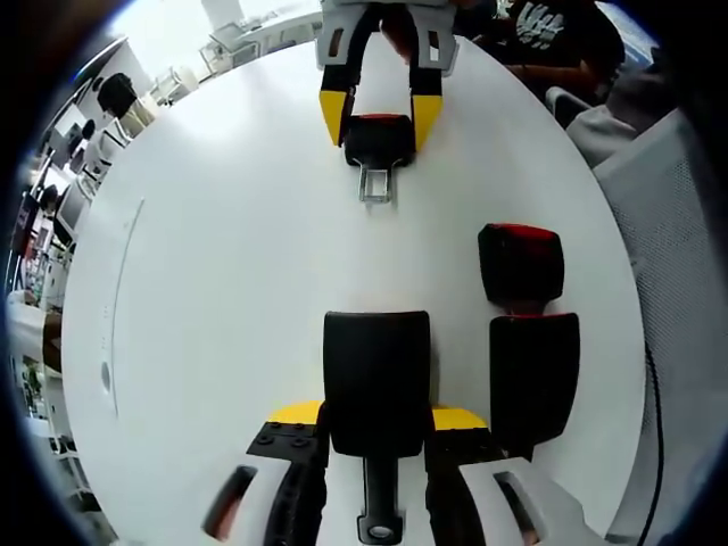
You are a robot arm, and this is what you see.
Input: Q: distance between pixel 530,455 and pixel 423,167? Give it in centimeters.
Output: 20.5 cm.
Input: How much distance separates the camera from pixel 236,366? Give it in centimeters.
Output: 13.5 cm.
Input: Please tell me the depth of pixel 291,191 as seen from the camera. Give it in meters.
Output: 0.167 m.
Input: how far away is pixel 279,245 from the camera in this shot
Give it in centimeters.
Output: 15.5 cm.
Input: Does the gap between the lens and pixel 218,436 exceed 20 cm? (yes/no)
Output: No.
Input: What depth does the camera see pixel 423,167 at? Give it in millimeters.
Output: 162 mm.
